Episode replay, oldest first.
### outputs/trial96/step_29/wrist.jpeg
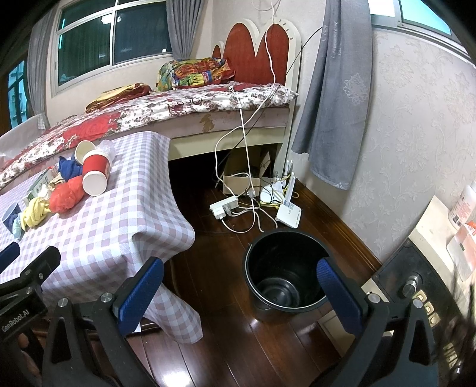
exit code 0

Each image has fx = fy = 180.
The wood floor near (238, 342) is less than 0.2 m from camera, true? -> nope
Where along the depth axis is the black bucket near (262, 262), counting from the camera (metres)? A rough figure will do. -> approximately 0.54 m
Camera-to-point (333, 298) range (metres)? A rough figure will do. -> approximately 0.08 m
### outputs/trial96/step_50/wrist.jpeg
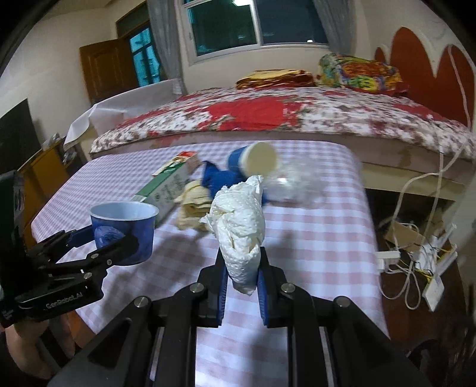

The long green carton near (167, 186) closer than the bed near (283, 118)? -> yep
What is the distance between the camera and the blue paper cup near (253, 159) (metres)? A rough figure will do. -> approximately 0.26 m
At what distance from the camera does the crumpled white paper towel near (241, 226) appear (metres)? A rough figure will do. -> approximately 0.09 m
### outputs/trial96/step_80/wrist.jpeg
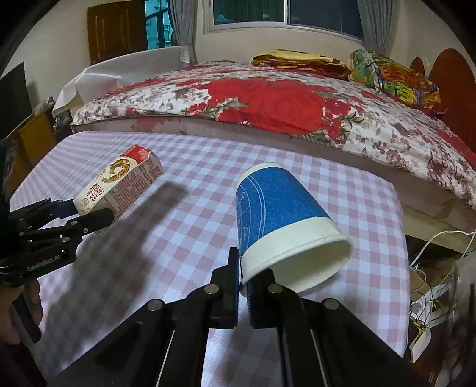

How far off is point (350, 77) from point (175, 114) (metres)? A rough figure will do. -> approximately 1.13 m
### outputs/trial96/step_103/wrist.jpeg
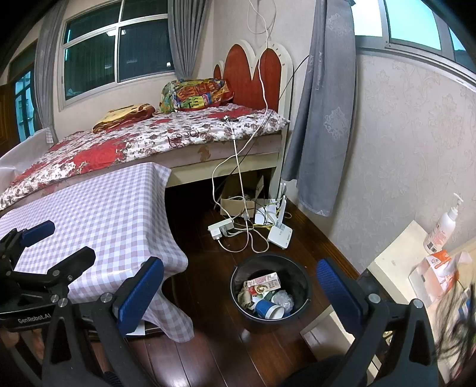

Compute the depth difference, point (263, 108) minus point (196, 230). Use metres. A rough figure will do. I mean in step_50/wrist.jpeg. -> approximately 0.22 m
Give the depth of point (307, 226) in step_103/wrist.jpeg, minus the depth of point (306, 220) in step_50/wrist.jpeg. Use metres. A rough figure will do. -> 0.73 m
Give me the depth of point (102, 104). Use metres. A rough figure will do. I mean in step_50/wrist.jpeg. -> approximately 0.81 m
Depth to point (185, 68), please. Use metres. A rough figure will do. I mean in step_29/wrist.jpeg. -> approximately 1.12 m
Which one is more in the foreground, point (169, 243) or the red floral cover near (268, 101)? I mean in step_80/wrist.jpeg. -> point (169, 243)
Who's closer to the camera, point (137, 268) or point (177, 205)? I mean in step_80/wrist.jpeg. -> point (137, 268)
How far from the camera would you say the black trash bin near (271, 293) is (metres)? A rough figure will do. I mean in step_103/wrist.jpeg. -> approximately 0.60 m
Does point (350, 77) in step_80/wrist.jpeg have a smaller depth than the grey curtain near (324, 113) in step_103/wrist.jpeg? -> nope
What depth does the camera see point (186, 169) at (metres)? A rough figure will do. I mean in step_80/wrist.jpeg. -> approximately 0.28 m
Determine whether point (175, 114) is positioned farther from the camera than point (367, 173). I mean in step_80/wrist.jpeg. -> yep
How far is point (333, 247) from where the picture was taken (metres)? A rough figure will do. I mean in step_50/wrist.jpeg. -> approximately 0.19 m
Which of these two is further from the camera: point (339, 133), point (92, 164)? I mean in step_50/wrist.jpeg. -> point (92, 164)
